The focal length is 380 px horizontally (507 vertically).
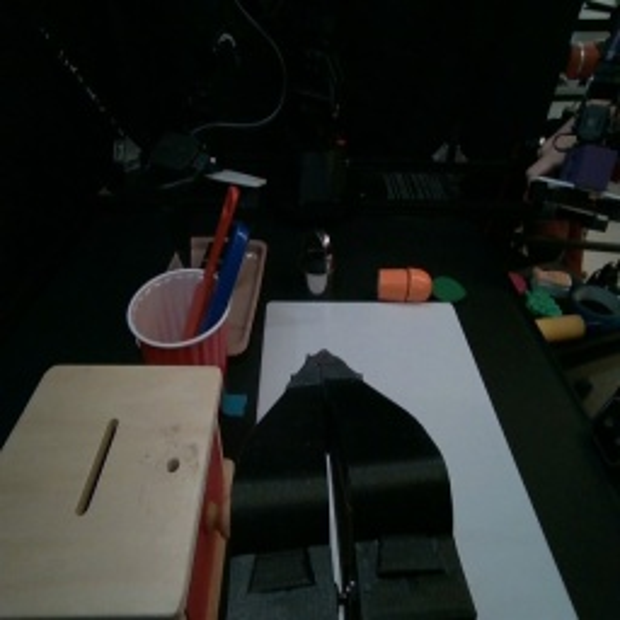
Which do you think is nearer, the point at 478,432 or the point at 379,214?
the point at 478,432

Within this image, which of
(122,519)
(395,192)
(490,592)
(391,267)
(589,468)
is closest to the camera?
(122,519)

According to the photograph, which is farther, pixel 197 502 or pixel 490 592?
pixel 490 592

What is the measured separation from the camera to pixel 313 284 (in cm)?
55.4

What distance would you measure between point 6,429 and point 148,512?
0.261m

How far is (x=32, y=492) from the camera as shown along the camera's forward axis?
0.233 m

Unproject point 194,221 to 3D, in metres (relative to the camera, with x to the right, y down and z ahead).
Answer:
(-0.205, -0.118, 0.652)

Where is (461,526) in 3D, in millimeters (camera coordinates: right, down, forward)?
(144, 156, 357)

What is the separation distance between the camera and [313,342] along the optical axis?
0.502m

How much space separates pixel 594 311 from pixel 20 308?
46.90 inches

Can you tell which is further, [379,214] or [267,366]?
[379,214]

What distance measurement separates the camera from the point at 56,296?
514 mm

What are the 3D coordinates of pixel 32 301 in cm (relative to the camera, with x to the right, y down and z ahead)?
(-37.9, -1.0, 50.1)

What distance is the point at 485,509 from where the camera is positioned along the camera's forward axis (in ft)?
1.214

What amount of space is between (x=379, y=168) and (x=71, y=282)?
0.648 m

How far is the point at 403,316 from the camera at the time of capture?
0.546m

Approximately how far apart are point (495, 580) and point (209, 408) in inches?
10.80

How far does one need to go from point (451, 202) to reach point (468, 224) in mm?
49

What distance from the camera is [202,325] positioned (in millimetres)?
368

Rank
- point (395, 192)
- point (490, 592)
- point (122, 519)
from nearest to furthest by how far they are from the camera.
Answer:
point (122, 519) → point (490, 592) → point (395, 192)

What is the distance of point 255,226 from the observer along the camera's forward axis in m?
0.676

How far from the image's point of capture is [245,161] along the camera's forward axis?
814 mm

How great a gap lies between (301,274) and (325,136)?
8.15 inches
